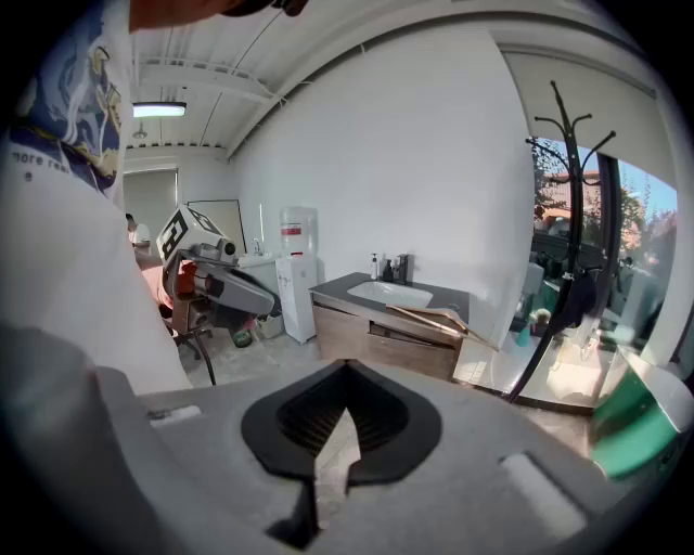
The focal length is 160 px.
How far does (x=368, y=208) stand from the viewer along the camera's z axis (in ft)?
3.609

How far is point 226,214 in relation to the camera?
249.4cm

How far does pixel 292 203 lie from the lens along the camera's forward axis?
1.615 m

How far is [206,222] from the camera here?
189 mm

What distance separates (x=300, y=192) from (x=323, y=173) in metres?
0.347

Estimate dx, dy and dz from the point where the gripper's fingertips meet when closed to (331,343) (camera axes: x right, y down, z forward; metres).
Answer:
(-0.091, 0.333, 0.820)

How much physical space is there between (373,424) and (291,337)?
1778 millimetres

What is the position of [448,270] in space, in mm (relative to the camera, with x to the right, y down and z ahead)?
(586, -43, 869)

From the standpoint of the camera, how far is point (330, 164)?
120.0cm

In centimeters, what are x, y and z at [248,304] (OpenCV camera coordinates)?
(-10.7, 2.8, 16.0)

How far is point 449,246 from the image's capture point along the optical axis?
0.835m

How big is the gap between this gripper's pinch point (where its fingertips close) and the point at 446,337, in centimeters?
56.5

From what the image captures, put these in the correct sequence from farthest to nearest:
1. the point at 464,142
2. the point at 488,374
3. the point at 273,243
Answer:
the point at 273,243 > the point at 488,374 > the point at 464,142

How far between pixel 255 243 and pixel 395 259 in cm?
214.2

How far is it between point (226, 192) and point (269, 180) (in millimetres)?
1526

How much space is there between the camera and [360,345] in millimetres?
779

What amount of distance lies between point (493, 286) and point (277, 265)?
167.1 cm

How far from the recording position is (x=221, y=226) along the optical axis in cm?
245.5

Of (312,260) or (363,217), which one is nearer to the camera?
(363,217)

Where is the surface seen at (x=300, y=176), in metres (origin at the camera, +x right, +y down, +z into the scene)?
(-0.465, -1.010, 1.443)

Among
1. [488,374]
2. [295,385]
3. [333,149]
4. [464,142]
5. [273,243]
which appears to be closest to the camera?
[295,385]

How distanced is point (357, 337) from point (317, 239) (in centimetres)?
102.7

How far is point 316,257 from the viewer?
1.557 metres

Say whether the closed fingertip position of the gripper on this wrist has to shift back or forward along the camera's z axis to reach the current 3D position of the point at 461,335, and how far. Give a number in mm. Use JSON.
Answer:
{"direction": "forward", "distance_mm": 361}

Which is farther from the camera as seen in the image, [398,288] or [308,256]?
[308,256]

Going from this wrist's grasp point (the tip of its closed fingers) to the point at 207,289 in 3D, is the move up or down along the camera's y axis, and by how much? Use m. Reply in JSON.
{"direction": "up", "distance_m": 0.039}

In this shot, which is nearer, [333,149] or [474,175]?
[474,175]
